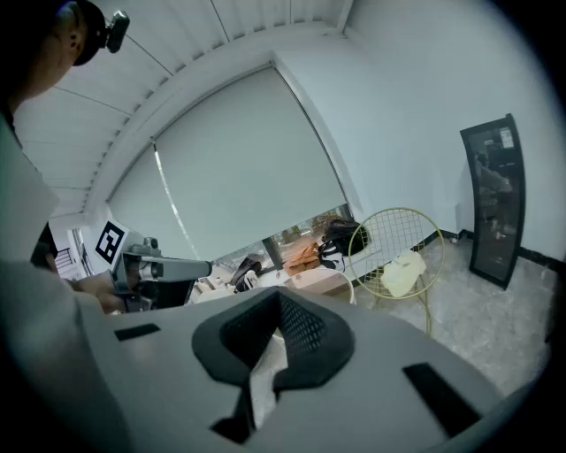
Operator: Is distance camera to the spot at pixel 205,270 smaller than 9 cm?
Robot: No.
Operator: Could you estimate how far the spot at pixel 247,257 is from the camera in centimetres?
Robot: 150.0 cm.
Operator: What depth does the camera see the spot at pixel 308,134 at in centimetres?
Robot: 114.4 cm.
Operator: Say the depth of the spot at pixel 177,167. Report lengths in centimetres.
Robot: 126.1 cm.
